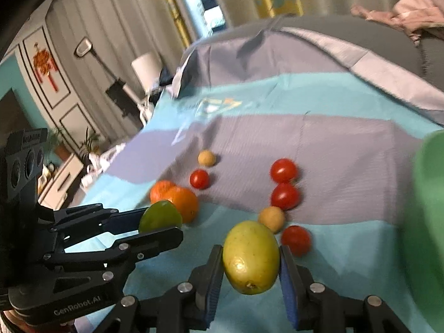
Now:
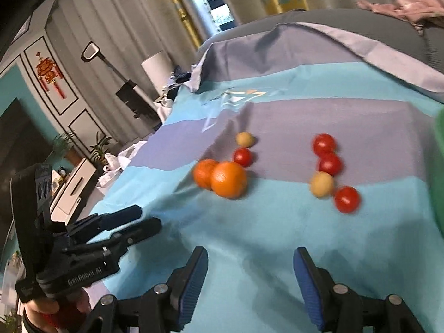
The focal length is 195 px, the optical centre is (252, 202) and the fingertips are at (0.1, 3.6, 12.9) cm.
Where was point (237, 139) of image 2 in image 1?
[198, 157]
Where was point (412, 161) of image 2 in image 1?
[381, 197]
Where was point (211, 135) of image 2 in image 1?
[175, 151]
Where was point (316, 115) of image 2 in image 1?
[284, 134]
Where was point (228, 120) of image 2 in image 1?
[192, 137]
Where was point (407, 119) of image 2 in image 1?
[387, 143]
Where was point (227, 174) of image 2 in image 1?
[175, 201]
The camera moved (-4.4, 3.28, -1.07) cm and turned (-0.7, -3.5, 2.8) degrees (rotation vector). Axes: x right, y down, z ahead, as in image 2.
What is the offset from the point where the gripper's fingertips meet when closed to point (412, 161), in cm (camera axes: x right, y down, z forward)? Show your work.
Match in image 1: (381, 197)
Lens distortion: too large to triangulate
Estimated depth ≈ 14.8 cm
Right of the camera ≈ 16.6 cm
Down from the camera ≈ -4.3 cm
Offset = (right, down, depth) - fingertips = (16.6, -4.3, 14.8) - (0.1, 3.6, 12.9) = (16.5, -7.9, 1.9) cm
Between the fingers? no
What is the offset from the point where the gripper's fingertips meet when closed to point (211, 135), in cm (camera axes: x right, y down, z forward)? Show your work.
Match in image 1: (175, 151)
Lens distortion: too large to triangulate
Estimated depth ≈ 33.3 cm
Right of the camera ≈ -7.5 cm
Down from the camera ≈ -12.2 cm
Offset = (right, down, depth) - fingertips = (-7.5, -12.2, 33.3) - (0.1, 3.6, 12.9) = (-7.6, -15.8, 20.4) cm
Between the fingers? no
